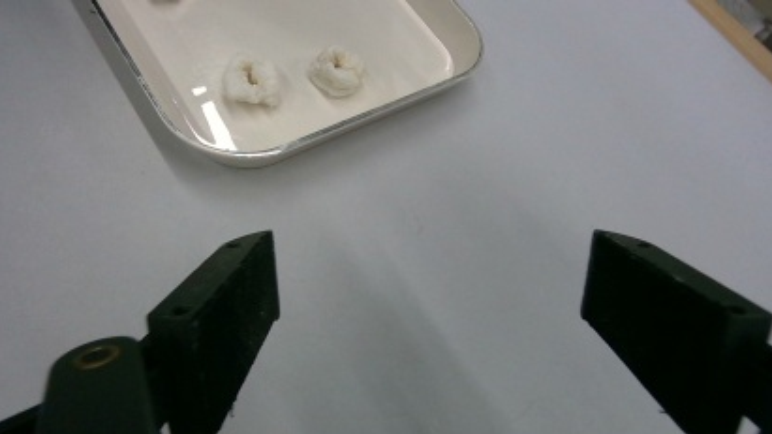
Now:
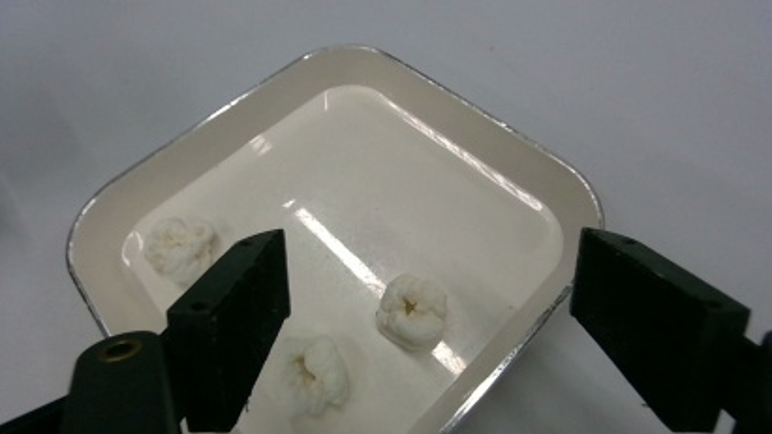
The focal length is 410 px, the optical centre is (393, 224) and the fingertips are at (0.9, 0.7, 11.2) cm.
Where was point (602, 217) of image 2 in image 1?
[479, 53]
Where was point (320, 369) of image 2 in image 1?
[263, 75]
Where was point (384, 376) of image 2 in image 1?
[305, 104]
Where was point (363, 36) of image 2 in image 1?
out of view
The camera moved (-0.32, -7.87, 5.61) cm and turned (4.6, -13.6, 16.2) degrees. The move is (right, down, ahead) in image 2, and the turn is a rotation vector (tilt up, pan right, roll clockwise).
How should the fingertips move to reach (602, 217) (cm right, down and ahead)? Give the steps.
In image 1: (479, 53)
Lens distortion: small
Without the rotation = (479, 53) rotated by (-4.6, 13.6, -16.2) degrees = (531, 49)
Shift in y = 49 - 217 = -168 px
Pixels from centre = 49 - 224 = -175 px
Depth = (focal length * move down - pixels from centre * move ahead) / shift = (410 * (-7.87) - (-175) * 5.61) / (-168) = (-3226.7 - (-981.75)) / (-168) = -2244.95 / (-168) = 13.4 cm
Right of the camera = (x - centre x) * depth / focal length = (602 - 393) * 13.4 / 410 = 6.8 cm
Down from the camera = (y - centre y) * depth / focal length = (217 - 224) * 13.4 / 410 = -0.2 cm
From the fingertips = (right, down, depth) - fingertips = (6.8, -0.2, 13.4) - (0.9, 0.7, 11.2) = (5.9, -0.9, 2.2) cm
If I closed now, would that point be between the fingertips? no
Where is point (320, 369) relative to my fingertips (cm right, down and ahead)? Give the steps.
In image 1: (263, 75)
Lens distortion: small
Without the rotation = (263, 75) rotated by (-4.6, 13.6, -16.2) degrees = (336, 143)
Shift in y = 143 - 369 = -226 px
Pixels from centre = 143 - 224 = -81 px
Depth = (focal length * move down - pixels from centre * move ahead) / shift = (410 * (-7.87) - (-81) * 5.61) / (-226) = (-3226.7 - (-454.41)) / (-226) = -2772.29 / (-226) = 12.3 cm
Right of the camera = (x - centre x) * depth / focal length = (320 - 393) * 12.3 / 410 = -2.2 cm
Down from the camera = (y - centre y) * depth / focal length = (369 - 224) * 12.3 / 410 = 4.3 cm
From the fingertips = (right, down, depth) - fingertips = (-2.2, 4.3, 12.3) - (0.9, 0.7, 11.2) = (-3.1, 3.6, 1.1) cm
If I closed now, would that point be between the fingertips? no
